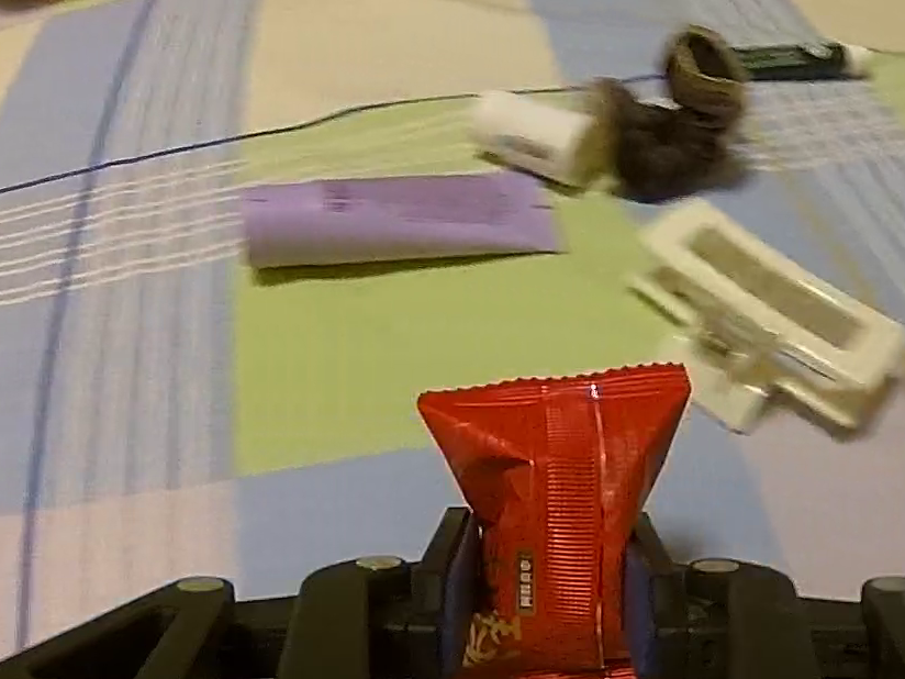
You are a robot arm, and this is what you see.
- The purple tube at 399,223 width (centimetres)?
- 3.0 centimetres
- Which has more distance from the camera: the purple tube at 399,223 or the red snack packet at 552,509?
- The purple tube
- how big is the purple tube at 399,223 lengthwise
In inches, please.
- 4.3 inches
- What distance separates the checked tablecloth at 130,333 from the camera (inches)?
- 10.4 inches
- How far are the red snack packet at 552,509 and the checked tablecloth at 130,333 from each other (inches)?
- 7.7 inches
